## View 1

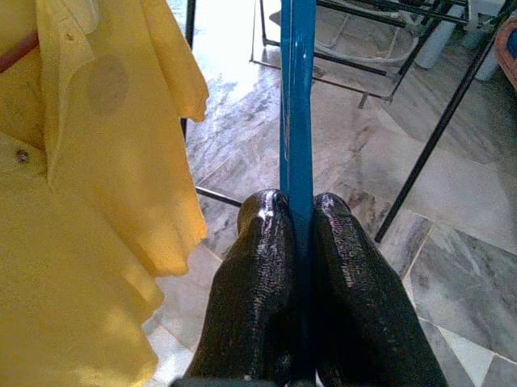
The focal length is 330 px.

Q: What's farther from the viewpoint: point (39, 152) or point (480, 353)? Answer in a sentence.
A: Comparing point (39, 152) with point (480, 353), the object at greater depth is point (480, 353).
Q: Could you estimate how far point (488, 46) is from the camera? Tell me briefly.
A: The picture puts point (488, 46) at a depth of 22.6 inches.
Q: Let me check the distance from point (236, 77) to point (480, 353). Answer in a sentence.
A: Point (480, 353) lies at a distance from point (236, 77) of about 43.9 inches.
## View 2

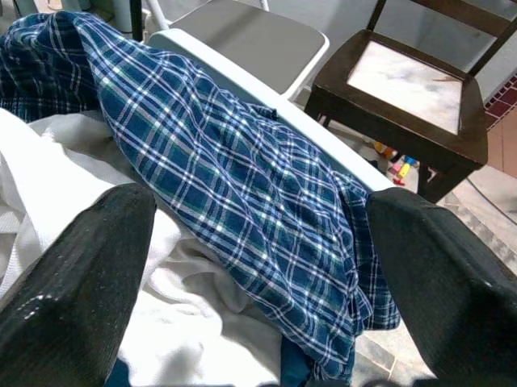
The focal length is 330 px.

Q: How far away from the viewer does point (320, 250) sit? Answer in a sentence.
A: In this image, the depth of point (320, 250) is roughly 8.1 inches.
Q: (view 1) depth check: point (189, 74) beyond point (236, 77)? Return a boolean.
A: False
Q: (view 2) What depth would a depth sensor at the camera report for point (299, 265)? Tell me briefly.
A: Looking through the camera, point (299, 265) is about 8.0 inches away.
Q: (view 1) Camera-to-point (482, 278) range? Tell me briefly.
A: The camera is separated from point (482, 278) by 35.1 inches.
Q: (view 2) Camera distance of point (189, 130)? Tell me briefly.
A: The depth of point (189, 130) is 7.3 inches.
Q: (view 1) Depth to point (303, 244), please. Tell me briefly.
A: The depth of point (303, 244) is 3.1 inches.
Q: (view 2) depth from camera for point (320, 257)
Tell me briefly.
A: Point (320, 257) appears at a camera distance of 8.1 inches.
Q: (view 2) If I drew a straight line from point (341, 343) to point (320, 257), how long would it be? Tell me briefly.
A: Going straight from point (341, 343) to point (320, 257) covers 2.5 inches.
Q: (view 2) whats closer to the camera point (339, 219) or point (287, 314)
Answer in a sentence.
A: Of point (339, 219) and point (287, 314), nearest the camera position is point (287, 314).
